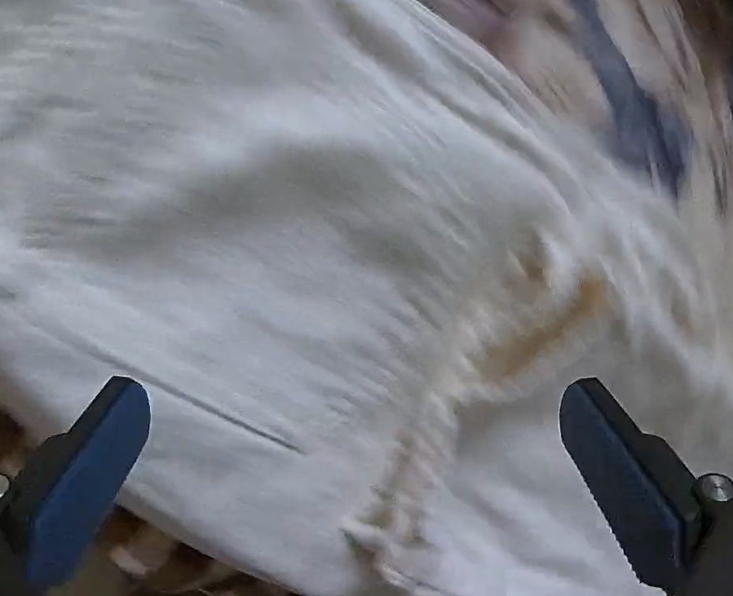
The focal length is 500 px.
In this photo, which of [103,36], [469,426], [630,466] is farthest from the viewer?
[469,426]

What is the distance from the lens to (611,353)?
0.699 ft

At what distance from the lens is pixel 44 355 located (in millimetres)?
125

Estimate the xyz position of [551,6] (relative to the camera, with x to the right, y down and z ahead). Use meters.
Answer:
(0.096, -0.144, 0.210)

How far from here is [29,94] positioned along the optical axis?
12.2 centimetres

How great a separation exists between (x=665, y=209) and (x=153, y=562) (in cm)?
29.2

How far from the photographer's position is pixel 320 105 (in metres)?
0.156

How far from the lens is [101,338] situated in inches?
5.18

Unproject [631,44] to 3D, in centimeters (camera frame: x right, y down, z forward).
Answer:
(15.4, -13.9, 22.9)

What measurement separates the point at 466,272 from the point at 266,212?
7.4 cm

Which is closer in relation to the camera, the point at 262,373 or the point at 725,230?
the point at 262,373

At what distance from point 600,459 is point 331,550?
0.329 feet

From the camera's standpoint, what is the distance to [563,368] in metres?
0.196

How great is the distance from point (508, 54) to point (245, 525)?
21.7 centimetres

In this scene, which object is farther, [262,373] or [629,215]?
[629,215]

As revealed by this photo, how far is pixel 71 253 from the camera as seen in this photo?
5.07 inches

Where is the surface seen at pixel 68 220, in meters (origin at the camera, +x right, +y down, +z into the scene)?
(-0.088, -0.021, 0.128)

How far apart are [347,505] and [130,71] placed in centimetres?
15.9

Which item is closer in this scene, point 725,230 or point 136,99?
point 136,99

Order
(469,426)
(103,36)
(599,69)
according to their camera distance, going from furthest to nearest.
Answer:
(599,69) > (469,426) > (103,36)

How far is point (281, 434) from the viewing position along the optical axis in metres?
0.151

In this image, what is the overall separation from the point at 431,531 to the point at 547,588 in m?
0.079

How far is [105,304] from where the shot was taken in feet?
0.434
